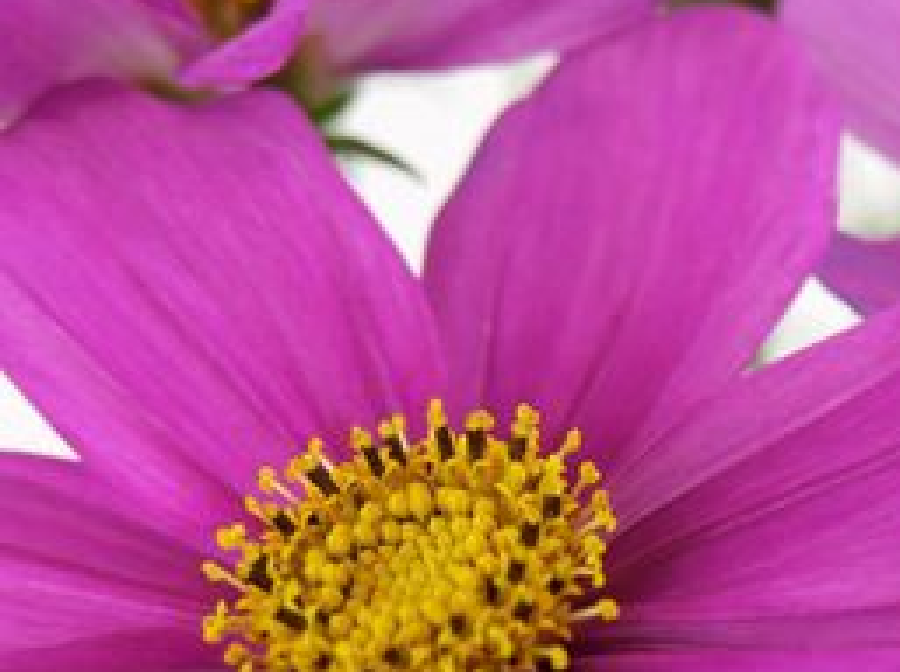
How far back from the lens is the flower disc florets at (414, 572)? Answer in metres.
0.165 m
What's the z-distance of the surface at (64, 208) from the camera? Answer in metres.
0.169 m
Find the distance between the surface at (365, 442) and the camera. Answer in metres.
0.169 m
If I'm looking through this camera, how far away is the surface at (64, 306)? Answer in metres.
0.169 m
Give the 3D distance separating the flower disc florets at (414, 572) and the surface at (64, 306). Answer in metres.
0.019 m
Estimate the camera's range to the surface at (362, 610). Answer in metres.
0.163 m
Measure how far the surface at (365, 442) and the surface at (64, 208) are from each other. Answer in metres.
0.016 m
